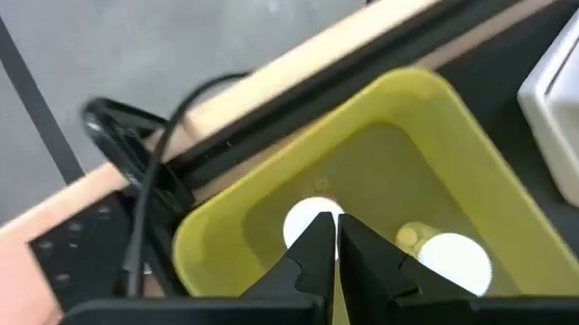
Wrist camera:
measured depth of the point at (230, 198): 15 cm
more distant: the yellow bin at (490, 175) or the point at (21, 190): The point at (21, 190)
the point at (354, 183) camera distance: 20 cm
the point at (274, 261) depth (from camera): 21 cm
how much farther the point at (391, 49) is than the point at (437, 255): 6 cm
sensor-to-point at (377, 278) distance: 6 cm
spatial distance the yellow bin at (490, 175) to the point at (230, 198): 11 cm
